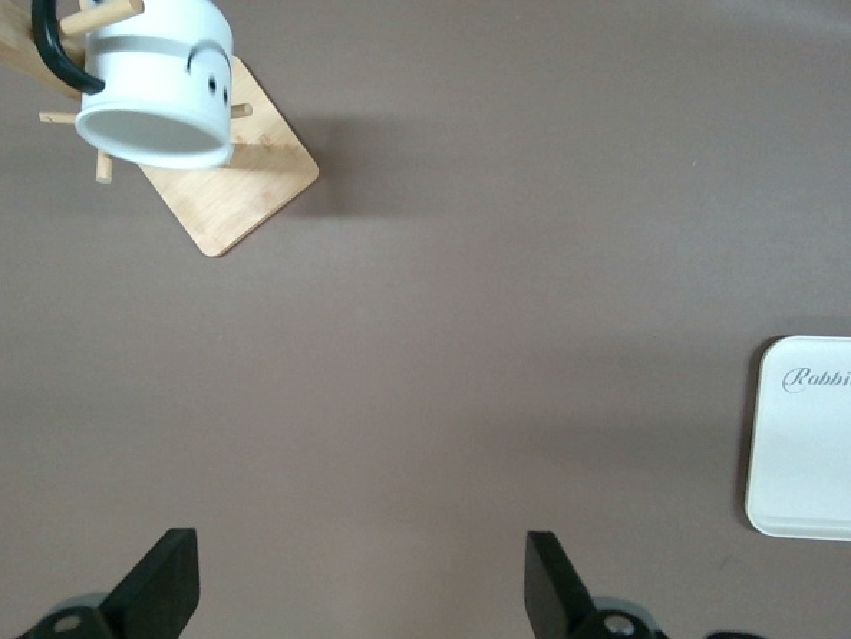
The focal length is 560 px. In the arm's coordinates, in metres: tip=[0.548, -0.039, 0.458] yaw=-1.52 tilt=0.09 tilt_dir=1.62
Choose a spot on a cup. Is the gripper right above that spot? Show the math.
Cup: at (154, 86)
Going straight down, the gripper lands at: (424, 369)
Error right in the image ≈ -0.140 m
Error up in the image ≈ 0.201 m
Image right, in the arm's axes = (cos(yaw), sin(yaw)) = (cos(-1.52), sin(-1.52)) = (0.051, -0.999)
Image up, in the arm's axes = (-sin(yaw), cos(yaw)) = (0.999, 0.051)
Move = error right × image right + error up × image up = -0.140 × (0.051, -0.999) + 0.201 × (0.999, 0.051) = (0.194, 0.150) m
Goal = tip + move = (0.548, -0.039) + (0.194, 0.150) = (0.742, 0.111) m
Length of the move = √(0.194² + 0.150²) = 0.245 m
Lined up (within 0.02 m)? 0.245 ≥ 0.02, so no
